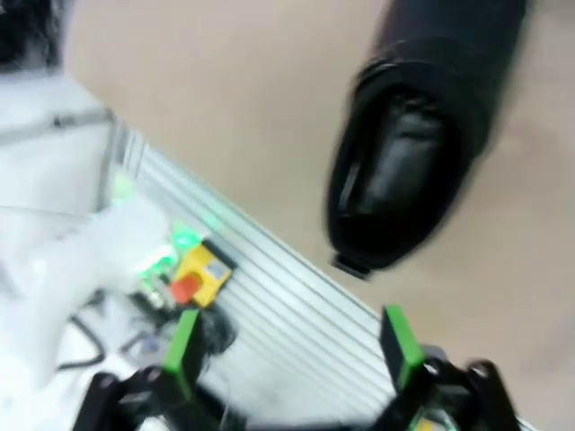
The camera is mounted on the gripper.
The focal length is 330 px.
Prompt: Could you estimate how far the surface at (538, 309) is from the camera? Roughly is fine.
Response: The distance from the camera to the surface at (538, 309) comes out to 219 mm.

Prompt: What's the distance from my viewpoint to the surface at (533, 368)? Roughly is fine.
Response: The surface at (533, 368) lies at roughly 237 mm from the camera.

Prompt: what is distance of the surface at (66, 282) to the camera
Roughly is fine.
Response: The z-distance from the camera to the surface at (66, 282) is 390 mm.

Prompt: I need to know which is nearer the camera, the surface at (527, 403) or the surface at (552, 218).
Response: Depth-wise, of the surface at (527, 403) and the surface at (552, 218), the nearer is the surface at (552, 218).

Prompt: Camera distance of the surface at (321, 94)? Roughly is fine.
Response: Relative to the camera, the surface at (321, 94) sits at a depth of 242 mm.

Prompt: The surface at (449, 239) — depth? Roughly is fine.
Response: The distance from the camera to the surface at (449, 239) is 238 mm.

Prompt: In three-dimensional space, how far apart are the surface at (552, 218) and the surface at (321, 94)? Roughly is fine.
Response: A straight line from the surface at (552, 218) to the surface at (321, 94) would be 208 mm long.

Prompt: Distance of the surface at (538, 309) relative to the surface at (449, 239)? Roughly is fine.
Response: The actual distance between the surface at (449, 239) and the surface at (538, 309) is close to 112 mm.

